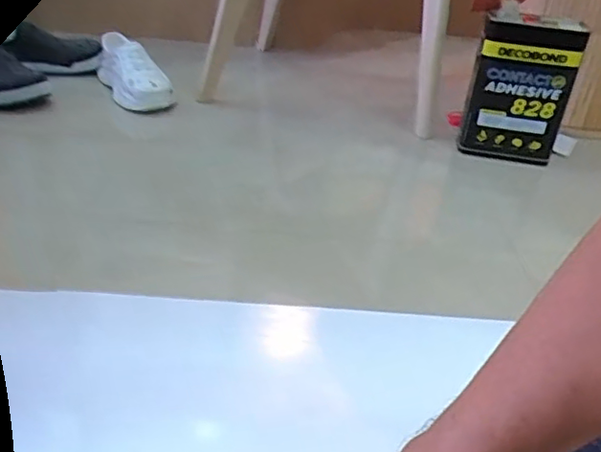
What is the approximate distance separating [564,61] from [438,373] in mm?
617

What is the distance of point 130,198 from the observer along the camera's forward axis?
52.40 inches

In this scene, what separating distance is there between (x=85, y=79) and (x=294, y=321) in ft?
2.712

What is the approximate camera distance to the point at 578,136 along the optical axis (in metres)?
1.212

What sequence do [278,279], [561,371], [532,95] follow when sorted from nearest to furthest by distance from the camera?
[561,371] → [532,95] → [278,279]

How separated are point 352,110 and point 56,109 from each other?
59.2 centimetres

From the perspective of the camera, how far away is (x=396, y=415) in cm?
67.8

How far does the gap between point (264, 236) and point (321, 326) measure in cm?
69.5

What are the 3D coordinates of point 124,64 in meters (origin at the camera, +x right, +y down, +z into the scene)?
(-0.329, -0.302, 1.123)

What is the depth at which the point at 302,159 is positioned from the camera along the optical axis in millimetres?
1218

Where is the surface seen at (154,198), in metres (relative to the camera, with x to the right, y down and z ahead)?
(-0.324, -0.061, 1.331)

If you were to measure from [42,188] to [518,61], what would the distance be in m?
0.983

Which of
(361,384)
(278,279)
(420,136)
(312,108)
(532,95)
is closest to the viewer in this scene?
(361,384)

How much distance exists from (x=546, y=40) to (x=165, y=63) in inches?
35.23

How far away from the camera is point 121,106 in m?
1.130

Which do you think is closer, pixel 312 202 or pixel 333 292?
pixel 312 202

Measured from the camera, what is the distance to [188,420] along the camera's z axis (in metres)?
0.671

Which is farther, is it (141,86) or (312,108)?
(312,108)

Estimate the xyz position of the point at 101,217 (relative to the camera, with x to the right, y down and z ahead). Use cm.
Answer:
(-45.5, -1.9, 137.5)

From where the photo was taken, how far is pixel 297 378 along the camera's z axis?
2.181 ft

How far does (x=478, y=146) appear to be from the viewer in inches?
42.77

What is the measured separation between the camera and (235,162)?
4.078 ft
